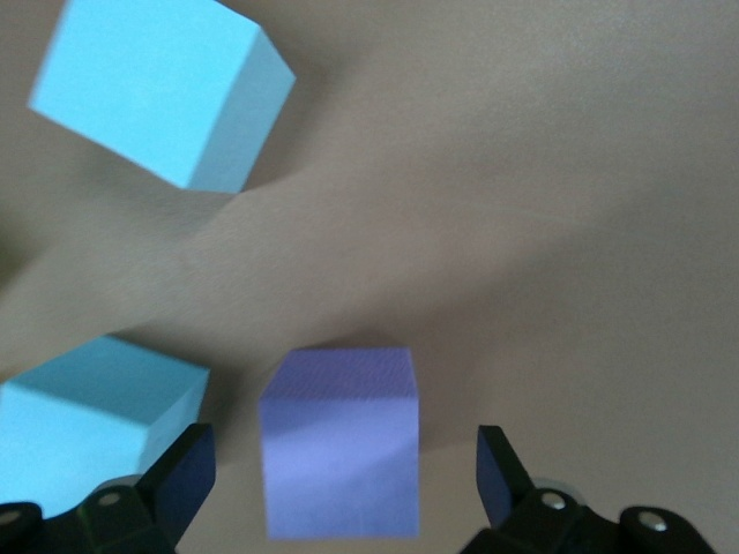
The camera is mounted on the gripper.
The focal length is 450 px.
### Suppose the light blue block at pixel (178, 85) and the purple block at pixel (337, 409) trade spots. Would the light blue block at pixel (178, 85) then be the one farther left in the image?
no

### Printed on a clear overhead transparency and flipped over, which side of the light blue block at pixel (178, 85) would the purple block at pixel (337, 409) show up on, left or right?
left

